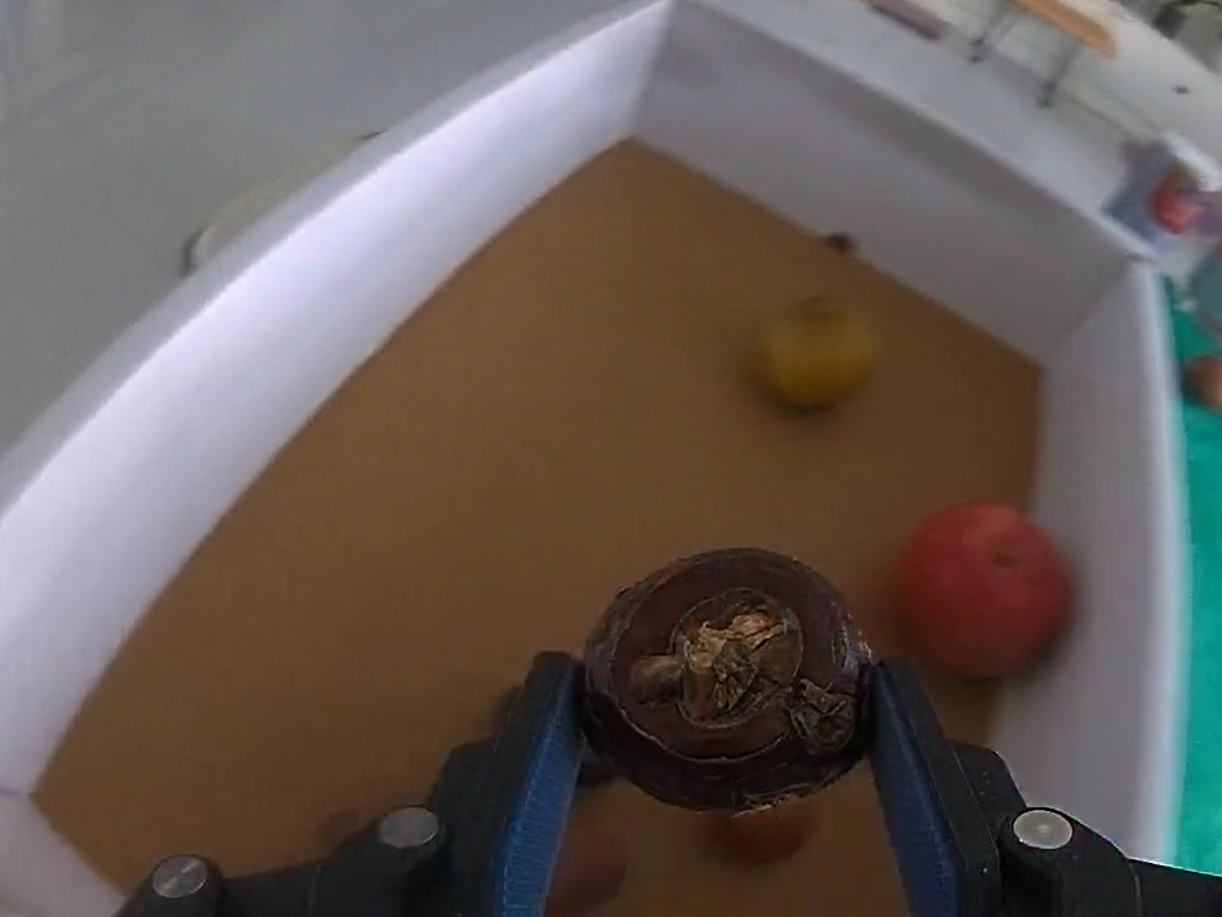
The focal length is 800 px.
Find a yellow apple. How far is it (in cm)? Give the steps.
Location: (817, 354)
Endpoints: (758, 388), (868, 325)
Apparent size = √((868 - 758)² + (388 - 325)²) = 127 px
Physical size ≈ 5.7 cm
Distance = focal length × physical size / apparent size = 800 × 5.7 / 127 = 35.9 cm
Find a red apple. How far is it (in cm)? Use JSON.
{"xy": [982, 588], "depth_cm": 28.1}
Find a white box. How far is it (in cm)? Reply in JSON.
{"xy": [241, 289], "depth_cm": 20.2}
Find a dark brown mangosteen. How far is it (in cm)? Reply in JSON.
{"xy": [727, 695], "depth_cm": 11.3}
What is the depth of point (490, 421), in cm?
30.3
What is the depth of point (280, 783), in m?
0.204
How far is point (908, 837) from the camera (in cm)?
9.6
